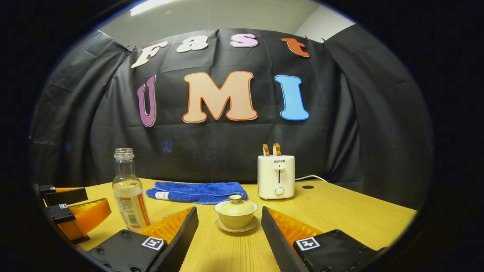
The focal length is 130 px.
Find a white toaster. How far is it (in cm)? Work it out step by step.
Pixel: (276, 176)
Endpoints: (257, 172), (295, 172)
Span in pixels = 295 - 257 = 38 px
Physical span: about 12.8 cm
Depth = focal length * physical span / span in pixels = 130 * 12.8 / 38 = 43.8 cm
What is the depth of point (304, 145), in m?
0.61
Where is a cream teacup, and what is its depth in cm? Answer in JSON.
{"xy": [236, 213], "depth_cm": 23.4}
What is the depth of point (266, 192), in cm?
42.7
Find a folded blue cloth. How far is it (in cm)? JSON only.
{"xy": [197, 191], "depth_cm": 47.3}
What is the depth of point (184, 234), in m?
0.09
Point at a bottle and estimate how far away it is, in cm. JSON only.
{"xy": [129, 192], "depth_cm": 16.9}
